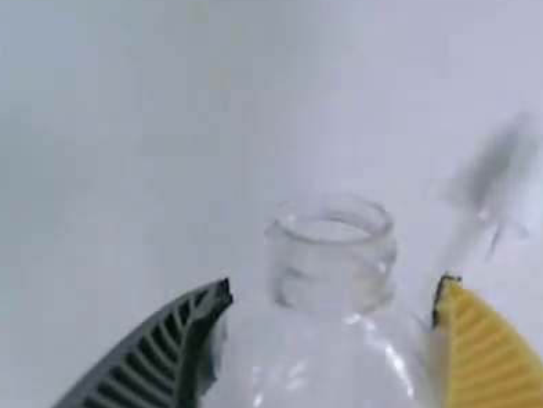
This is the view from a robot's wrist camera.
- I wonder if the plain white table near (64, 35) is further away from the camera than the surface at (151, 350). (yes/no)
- Yes
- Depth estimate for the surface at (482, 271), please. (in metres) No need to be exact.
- 0.24m
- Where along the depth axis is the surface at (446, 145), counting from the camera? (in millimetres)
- 235mm
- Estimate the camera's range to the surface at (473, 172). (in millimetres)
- 236mm
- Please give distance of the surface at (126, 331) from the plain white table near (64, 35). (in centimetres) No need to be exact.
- 11cm
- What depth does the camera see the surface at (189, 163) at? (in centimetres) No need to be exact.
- 23cm
